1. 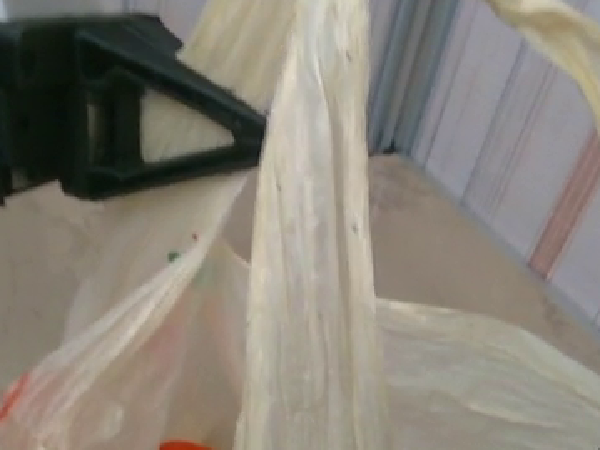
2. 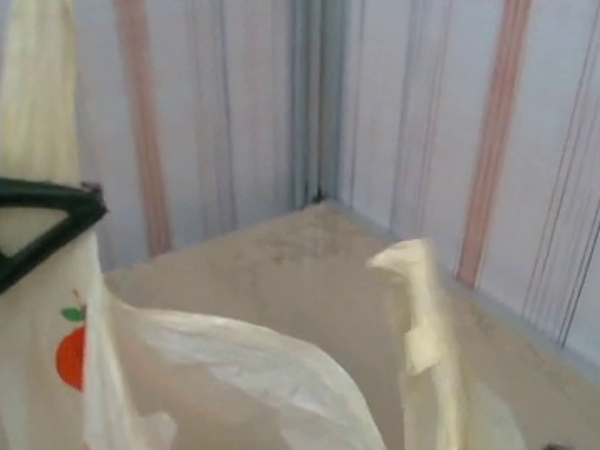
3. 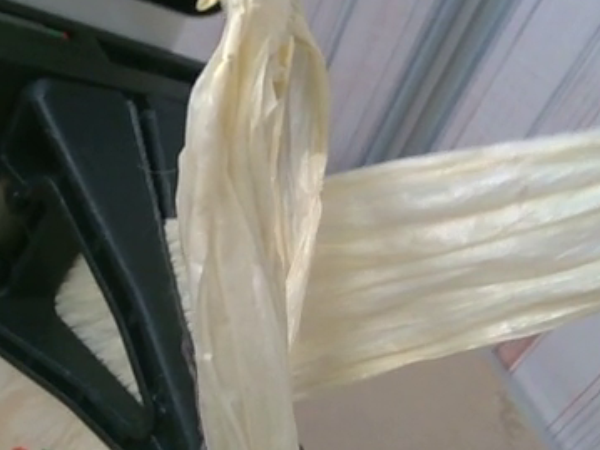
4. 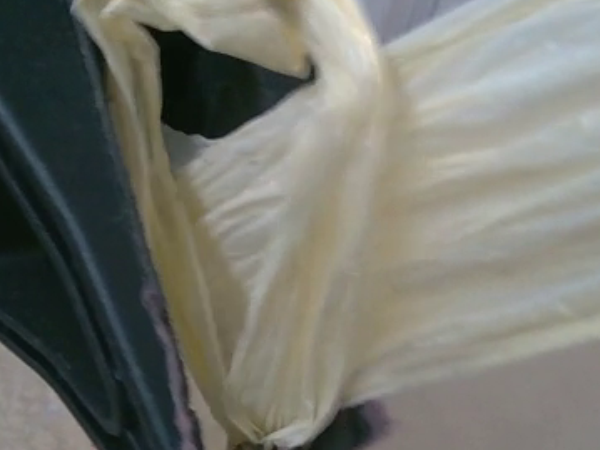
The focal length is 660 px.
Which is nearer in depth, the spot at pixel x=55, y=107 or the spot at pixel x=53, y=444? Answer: Should be the spot at pixel x=55, y=107.
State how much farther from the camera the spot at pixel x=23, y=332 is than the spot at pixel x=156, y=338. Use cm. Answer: Around 2.4 cm deeper.
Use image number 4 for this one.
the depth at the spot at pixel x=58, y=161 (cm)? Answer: The depth is 8.8 cm.
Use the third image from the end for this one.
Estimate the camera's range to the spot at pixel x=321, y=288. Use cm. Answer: The depth is 77.0 cm.
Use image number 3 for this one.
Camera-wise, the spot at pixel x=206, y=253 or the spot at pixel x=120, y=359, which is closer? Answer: I'd say the spot at pixel x=206, y=253.
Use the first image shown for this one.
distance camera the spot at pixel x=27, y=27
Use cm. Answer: Estimated at 21.2 cm.
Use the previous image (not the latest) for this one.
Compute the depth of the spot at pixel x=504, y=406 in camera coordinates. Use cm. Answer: Depth: 60.8 cm.
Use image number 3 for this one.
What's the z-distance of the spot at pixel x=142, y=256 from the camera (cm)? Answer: Its depth is about 11.9 cm.
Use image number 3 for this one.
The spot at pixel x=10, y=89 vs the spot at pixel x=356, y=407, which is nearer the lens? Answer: It's the spot at pixel x=10, y=89.
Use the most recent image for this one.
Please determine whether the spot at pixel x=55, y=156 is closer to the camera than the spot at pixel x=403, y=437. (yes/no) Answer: Yes.
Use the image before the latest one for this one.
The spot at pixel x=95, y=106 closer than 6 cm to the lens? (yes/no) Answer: No.
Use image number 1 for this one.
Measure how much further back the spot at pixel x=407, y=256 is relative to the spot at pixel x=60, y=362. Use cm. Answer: Looks like 47.4 cm.
